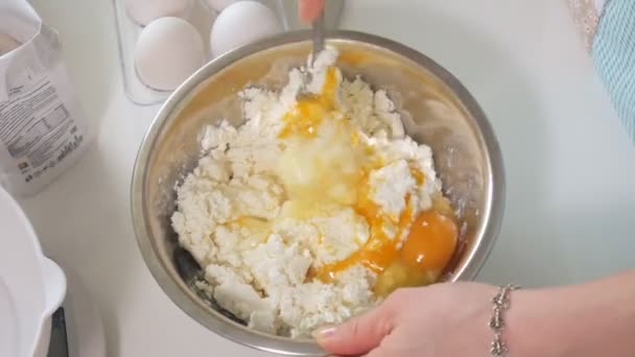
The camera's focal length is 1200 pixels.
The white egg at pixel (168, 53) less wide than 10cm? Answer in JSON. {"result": true}
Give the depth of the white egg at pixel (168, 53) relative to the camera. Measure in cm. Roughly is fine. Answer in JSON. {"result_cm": 73}
